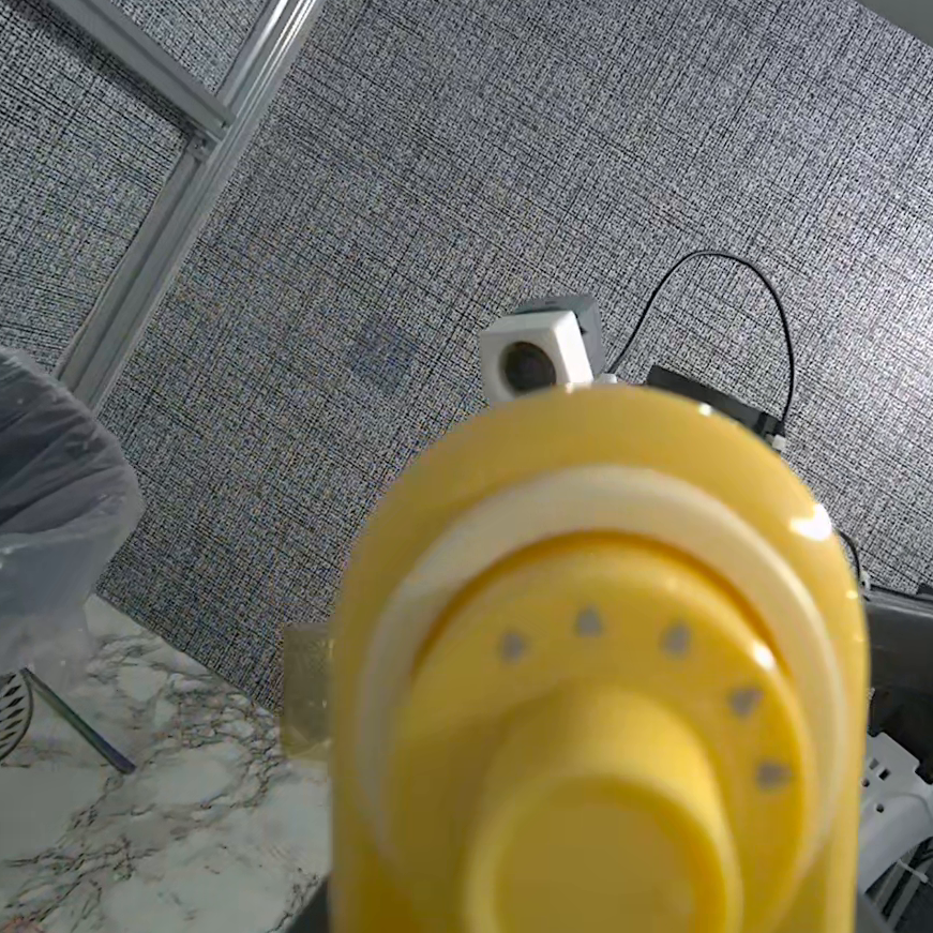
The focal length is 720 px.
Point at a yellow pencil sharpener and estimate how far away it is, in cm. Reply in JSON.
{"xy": [596, 681], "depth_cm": 5.8}
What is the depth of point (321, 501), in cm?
77.9
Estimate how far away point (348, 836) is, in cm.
6.5
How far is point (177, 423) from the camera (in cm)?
78.0
